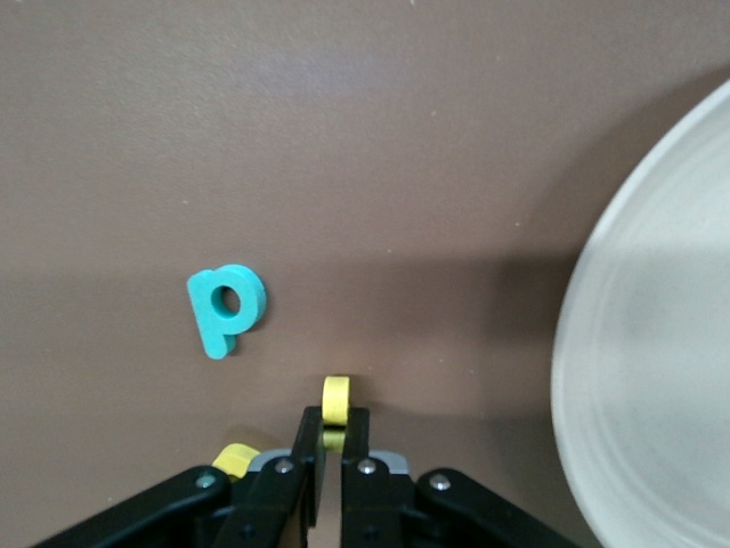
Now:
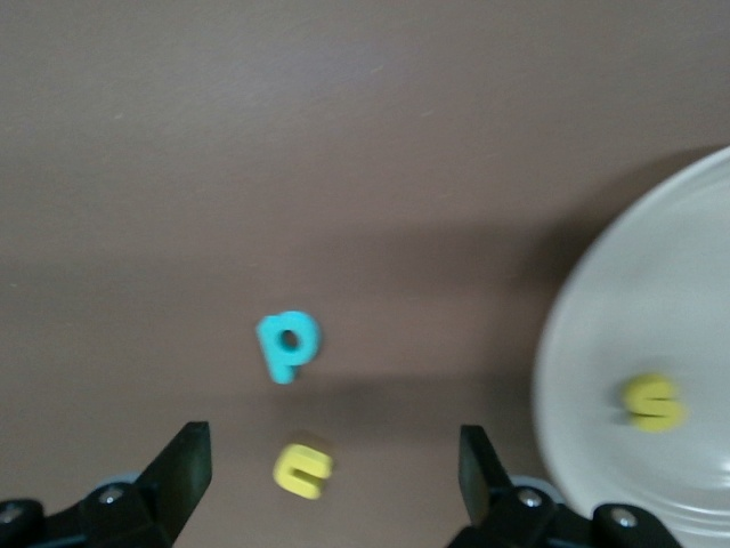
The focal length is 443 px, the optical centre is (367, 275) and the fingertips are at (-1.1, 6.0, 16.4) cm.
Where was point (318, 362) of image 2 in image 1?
[263, 333]
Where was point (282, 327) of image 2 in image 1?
[219, 281]
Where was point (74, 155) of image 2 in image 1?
out of view
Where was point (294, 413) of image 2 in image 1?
[233, 402]
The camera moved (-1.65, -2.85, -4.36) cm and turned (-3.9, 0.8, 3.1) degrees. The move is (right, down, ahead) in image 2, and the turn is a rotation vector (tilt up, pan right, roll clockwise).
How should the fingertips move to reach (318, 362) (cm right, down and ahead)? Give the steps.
In image 1: (263, 333)
Lens distortion: small
Without the rotation = (263, 333) rotated by (3.9, -0.8, -3.1) degrees = (260, 308)
Parallax in x = 260 − 318 = -58 px
Pixels from centre = 260 − 367 = -107 px
Depth = (focal length × move right − pixels from centre × move ahead) ÷ parallax = (443 × (-1.65) − (-107) × (-4.36)) ÷ (-58) = (-730.95 − 466.52) ÷ (-58) = -1197.47 ÷ (-58) = 20.6 cm
Right of the camera = (x − centre x) × depth ÷ focal length = (318 − 367) × 20.6 ÷ 443 = -2.3 cm
Down from the camera = (y − centre y) × depth ÷ focal length = (362 − 275) × 20.6 ÷ 443 = 4.0 cm
From the fingertips = (right, down, depth) − fingertips = (-2.3, 4.0, 20.6) − (-1.1, 6.0, 16.4) = (-1.2, -2.0, 4.2) cm
Between the fingers? no
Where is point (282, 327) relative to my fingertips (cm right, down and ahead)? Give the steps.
In image 1: (219, 281)
Lens distortion: small
Without the rotation = (219, 281) rotated by (3.9, -0.8, -3.1) degrees = (212, 259)
Parallax in x = 212 − 282 = -70 px
Pixels from centre = 212 − 367 = -155 px
Depth = (focal length × move right − pixels from centre × move ahead) ÷ parallax = (443 × (-1.65) − (-155) × (-4.36)) ÷ (-70) = (-730.95 − 675.8) ÷ (-70) = -1406.75 ÷ (-70) = 20.1 cm
Right of the camera = (x − centre x) × depth ÷ focal length = (282 − 367) × 20.1 ÷ 443 = -3.9 cm
Down from the camera = (y − centre y) × depth ÷ focal length = (327 − 275) × 20.1 ÷ 443 = 2.4 cm
From the fingertips = (right, down, depth) − fingertips = (-3.9, 2.4, 20.1) − (-1.1, 6.0, 16.4) = (-2.8, -3.6, 3.7) cm
Between the fingers? no
